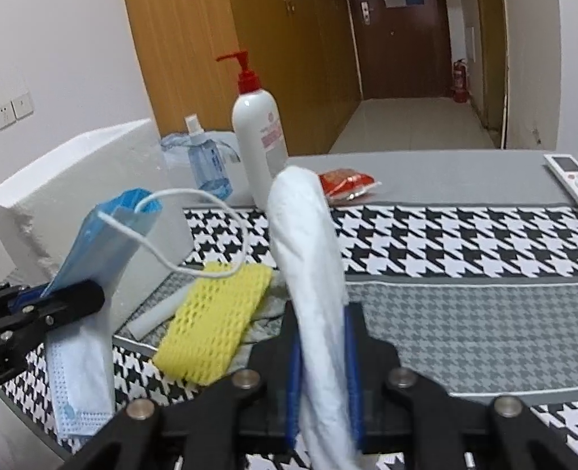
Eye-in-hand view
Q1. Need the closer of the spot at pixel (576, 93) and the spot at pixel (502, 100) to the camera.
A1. The spot at pixel (576, 93).

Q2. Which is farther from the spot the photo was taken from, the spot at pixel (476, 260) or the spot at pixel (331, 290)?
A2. The spot at pixel (476, 260).

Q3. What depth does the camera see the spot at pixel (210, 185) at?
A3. 49.0 cm.

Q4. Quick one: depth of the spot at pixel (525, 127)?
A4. 134.8 cm.

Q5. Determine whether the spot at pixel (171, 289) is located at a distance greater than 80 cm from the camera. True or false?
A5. False.

